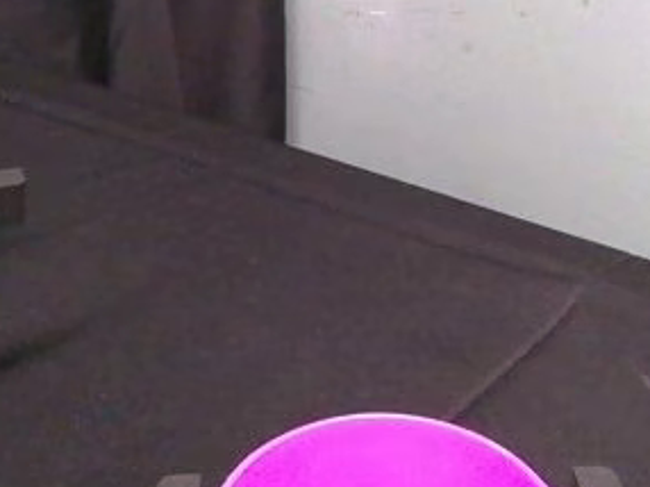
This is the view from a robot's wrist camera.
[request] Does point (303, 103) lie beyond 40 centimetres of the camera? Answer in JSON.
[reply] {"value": true}
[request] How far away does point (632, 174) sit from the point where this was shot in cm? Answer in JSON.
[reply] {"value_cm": 71.6}
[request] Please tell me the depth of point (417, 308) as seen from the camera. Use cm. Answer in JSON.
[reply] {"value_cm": 38.0}
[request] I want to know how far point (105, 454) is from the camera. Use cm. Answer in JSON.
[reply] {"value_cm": 29.8}
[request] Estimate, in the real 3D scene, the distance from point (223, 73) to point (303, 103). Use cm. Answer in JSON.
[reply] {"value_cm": 10.6}
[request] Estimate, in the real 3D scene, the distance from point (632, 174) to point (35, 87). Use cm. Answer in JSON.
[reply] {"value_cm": 46.7}
